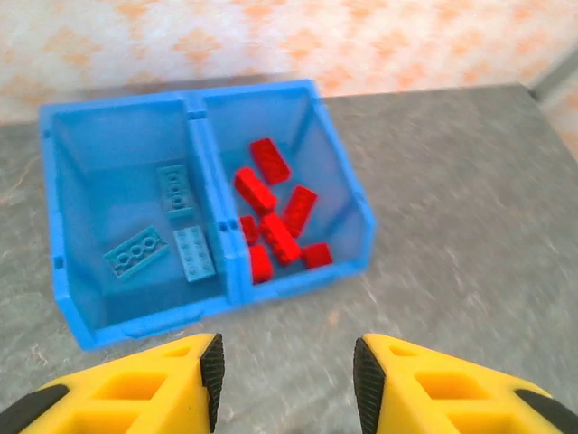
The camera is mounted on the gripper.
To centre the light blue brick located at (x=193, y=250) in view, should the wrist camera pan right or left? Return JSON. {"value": "left"}
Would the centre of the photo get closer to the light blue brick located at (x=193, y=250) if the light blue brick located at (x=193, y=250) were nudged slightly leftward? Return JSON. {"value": "no"}
